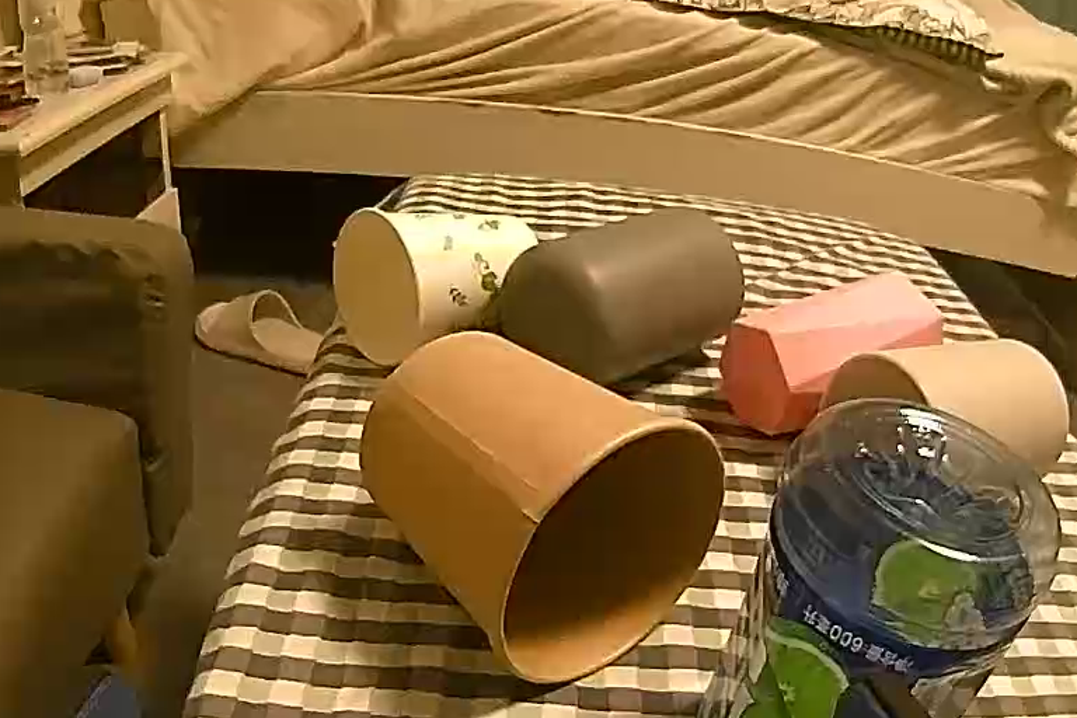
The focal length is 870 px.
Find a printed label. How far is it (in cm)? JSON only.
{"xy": [875, 635], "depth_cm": 16.1}
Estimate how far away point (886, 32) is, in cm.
114.5
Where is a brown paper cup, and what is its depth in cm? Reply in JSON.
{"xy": [544, 498], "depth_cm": 21.0}
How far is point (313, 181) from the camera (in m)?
1.633
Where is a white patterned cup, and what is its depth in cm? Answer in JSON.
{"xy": [424, 282], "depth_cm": 35.4}
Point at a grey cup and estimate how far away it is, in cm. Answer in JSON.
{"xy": [620, 309], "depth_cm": 34.5}
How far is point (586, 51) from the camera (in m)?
1.228
